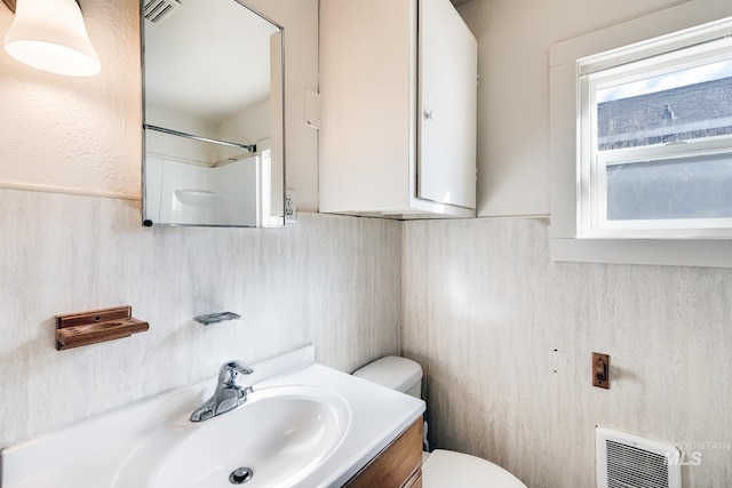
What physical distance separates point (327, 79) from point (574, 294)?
1229 millimetres

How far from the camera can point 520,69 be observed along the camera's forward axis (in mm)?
1352

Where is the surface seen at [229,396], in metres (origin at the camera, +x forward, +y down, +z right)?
(0.85, 0.40, -0.36)

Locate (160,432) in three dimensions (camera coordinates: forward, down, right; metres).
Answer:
(0.76, 0.44, -0.48)

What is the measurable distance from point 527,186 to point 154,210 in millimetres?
1308

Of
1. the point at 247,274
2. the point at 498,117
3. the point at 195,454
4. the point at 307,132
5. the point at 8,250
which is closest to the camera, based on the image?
the point at 8,250

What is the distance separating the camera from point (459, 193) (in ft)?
4.18

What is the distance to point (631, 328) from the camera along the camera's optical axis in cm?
115

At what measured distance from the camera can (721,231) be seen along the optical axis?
105 centimetres

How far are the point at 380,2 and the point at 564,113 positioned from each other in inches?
31.1

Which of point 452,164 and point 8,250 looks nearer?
point 8,250

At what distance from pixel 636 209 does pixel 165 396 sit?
1.64 metres

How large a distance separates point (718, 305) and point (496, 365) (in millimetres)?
748

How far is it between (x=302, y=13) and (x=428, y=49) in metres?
0.49

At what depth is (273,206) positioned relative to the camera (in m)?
1.05

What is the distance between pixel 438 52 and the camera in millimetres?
1106

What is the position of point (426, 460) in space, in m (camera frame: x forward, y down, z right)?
(1.30, 0.86, 0.24)

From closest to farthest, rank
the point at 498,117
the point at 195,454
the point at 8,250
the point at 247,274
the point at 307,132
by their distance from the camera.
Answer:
the point at 8,250, the point at 195,454, the point at 247,274, the point at 307,132, the point at 498,117

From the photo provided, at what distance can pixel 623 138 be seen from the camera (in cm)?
123

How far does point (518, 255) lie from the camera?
53.7 inches

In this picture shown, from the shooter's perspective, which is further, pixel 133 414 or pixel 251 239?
pixel 251 239

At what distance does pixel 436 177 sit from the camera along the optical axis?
1105 millimetres
